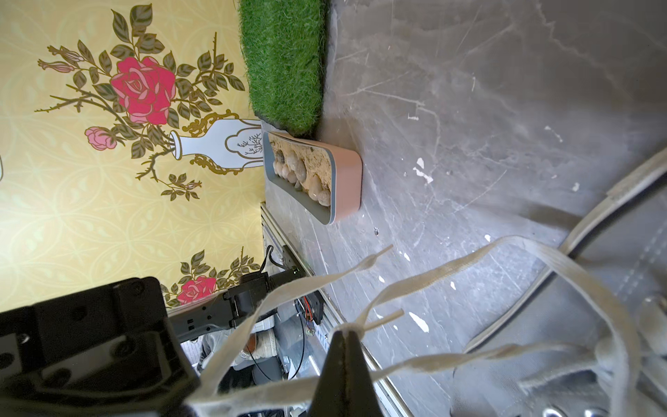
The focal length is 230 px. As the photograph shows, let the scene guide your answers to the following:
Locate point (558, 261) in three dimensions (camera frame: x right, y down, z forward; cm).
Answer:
(12.0, 2.7, 12.9)

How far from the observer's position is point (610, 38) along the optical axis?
0.114m

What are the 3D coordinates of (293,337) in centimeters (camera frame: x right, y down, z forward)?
(-13.2, 33.8, 66.4)

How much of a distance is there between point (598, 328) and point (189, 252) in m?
0.819

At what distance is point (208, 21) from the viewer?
0.506 meters

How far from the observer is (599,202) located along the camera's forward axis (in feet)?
0.416

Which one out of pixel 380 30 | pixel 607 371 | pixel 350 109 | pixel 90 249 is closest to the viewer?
pixel 607 371

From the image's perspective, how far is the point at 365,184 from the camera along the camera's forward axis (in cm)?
29.3

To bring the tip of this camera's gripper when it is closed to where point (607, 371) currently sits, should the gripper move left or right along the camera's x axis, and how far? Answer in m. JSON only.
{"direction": "right", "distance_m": 0.110}

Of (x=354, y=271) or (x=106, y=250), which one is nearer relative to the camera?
(x=354, y=271)

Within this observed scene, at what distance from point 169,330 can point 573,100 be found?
251 millimetres

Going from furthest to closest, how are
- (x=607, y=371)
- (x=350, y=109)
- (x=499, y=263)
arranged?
1. (x=350, y=109)
2. (x=499, y=263)
3. (x=607, y=371)

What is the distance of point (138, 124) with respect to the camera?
0.511m

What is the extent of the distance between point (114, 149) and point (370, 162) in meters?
0.578

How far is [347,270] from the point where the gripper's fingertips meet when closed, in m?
0.262

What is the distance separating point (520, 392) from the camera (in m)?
0.145

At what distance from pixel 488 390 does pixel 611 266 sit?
0.362 feet

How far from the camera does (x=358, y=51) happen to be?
0.262m

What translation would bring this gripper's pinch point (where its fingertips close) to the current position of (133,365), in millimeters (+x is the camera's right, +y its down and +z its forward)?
(-100, 19, 17)

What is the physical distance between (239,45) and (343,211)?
509 mm

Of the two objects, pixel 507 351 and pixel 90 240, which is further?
pixel 90 240

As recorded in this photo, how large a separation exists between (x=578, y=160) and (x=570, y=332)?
87 millimetres

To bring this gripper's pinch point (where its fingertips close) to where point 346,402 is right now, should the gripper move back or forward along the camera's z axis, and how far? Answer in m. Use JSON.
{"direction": "back", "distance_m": 0.032}

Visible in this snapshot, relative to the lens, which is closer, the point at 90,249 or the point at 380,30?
the point at 380,30

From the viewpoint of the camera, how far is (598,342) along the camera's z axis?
4.21 inches

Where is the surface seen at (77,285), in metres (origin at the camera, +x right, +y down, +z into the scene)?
(-0.644, 0.174, 0.574)

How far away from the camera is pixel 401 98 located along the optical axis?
225mm
